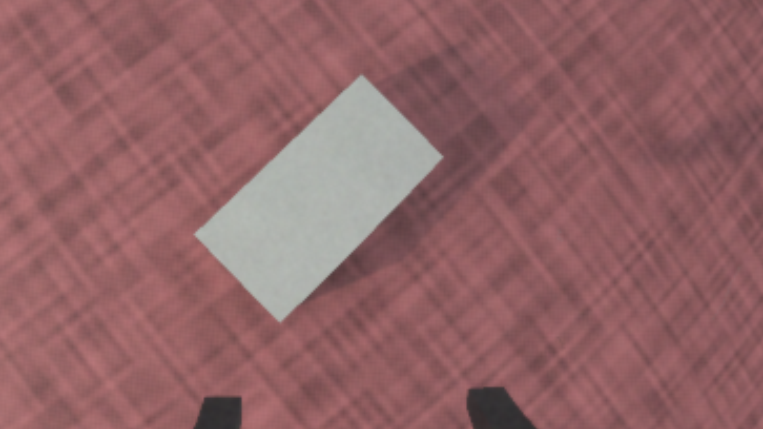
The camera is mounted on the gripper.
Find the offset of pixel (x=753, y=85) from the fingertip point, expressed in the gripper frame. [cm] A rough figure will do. right by 17 cm; up by 4 cm; forward by 12 cm
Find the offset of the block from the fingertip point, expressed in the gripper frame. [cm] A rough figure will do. left by 0 cm; up by 2 cm; forward by 7 cm
